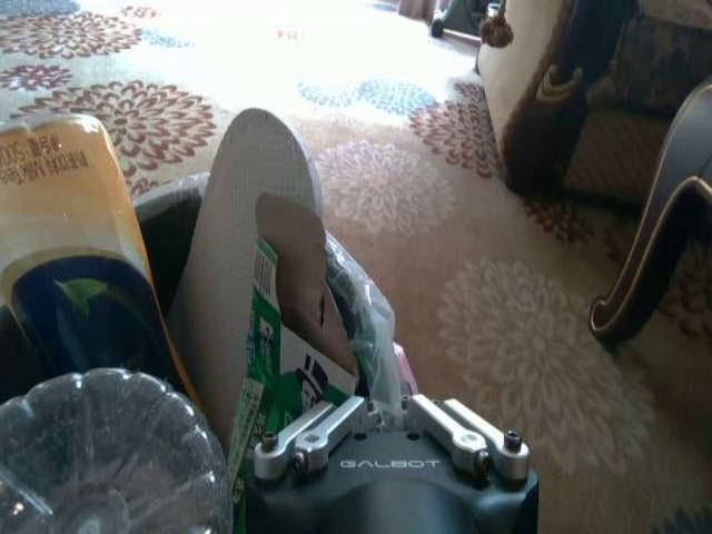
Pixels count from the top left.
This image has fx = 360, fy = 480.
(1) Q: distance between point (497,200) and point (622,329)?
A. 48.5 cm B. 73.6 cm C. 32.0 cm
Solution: A
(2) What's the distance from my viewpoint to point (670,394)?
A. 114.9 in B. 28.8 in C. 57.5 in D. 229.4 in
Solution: B
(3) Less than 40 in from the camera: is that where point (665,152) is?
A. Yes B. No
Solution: A
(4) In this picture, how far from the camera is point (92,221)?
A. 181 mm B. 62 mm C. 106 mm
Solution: A
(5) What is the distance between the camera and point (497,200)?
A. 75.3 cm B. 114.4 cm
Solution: B
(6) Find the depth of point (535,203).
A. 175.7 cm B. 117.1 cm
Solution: B
